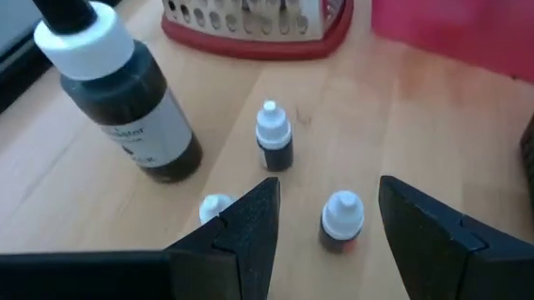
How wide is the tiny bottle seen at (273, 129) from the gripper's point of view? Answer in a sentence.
I'd say 1.7 cm.
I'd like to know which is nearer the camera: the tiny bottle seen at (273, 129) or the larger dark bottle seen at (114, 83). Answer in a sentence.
The larger dark bottle is the nearer one.
